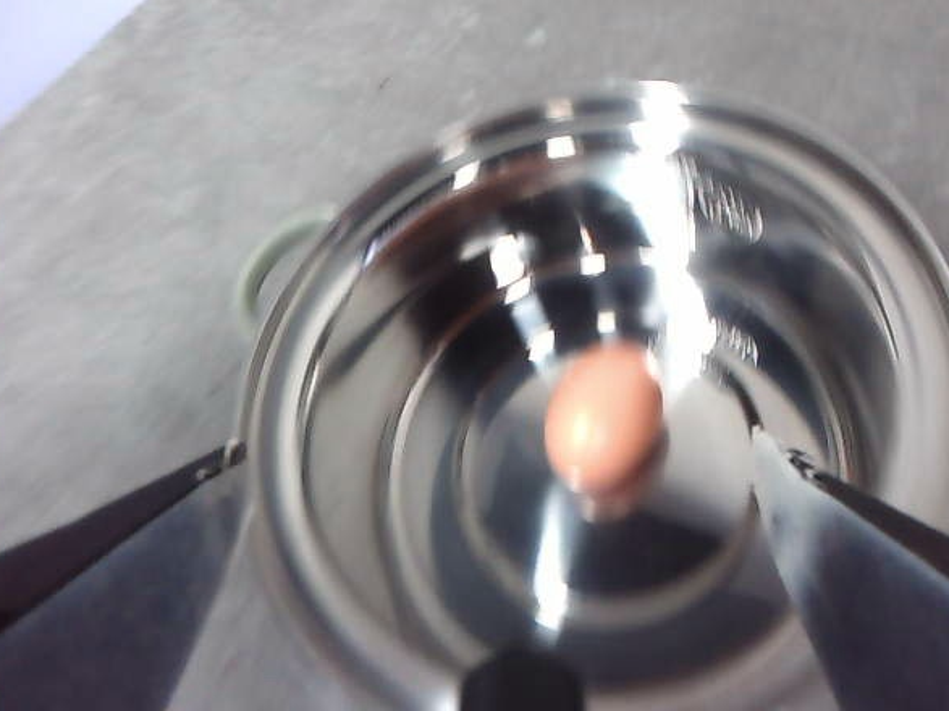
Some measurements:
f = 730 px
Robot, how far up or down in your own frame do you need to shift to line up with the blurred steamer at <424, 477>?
11.1 cm down.
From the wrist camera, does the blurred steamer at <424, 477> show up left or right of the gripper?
Left.
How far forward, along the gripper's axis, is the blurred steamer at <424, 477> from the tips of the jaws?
About 16.3 cm.
